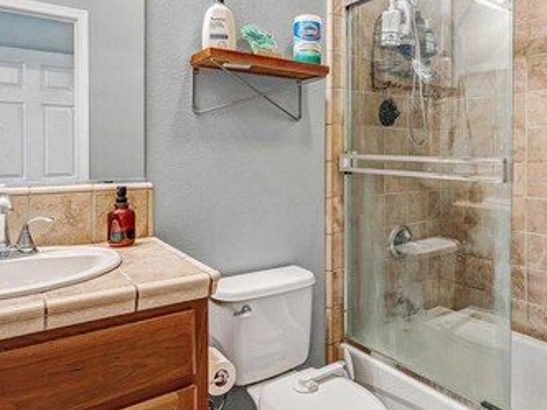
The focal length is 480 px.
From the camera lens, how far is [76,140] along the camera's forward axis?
4.81 ft

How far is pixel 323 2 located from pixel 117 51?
35.2 inches

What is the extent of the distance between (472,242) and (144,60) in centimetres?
124

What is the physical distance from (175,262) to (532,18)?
177 cm

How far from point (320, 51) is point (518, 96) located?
928 mm

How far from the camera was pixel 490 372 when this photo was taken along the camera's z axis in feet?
4.93

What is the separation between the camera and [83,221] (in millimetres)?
1466

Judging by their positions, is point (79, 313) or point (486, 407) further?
point (486, 407)

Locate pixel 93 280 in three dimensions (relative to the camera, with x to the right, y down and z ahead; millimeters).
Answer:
(-381, 156, 1082)

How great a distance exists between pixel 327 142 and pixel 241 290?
28.8 inches

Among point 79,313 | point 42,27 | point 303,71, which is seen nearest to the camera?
point 79,313

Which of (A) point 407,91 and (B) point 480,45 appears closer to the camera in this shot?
(B) point 480,45

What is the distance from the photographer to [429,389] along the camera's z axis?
1725 mm

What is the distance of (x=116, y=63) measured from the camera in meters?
1.50

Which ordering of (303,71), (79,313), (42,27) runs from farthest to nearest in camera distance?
(303,71) → (42,27) → (79,313)

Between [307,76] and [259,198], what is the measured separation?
0.50 meters

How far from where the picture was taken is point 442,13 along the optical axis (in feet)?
5.06

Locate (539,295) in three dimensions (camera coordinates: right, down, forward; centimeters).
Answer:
(113, 38, 198)

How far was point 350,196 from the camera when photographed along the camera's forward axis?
2050 millimetres

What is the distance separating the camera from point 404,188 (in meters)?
1.83

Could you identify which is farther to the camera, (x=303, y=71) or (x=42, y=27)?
(x=303, y=71)

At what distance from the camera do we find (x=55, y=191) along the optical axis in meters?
1.43

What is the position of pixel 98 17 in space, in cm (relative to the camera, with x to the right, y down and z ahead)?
(-53, -58, 146)
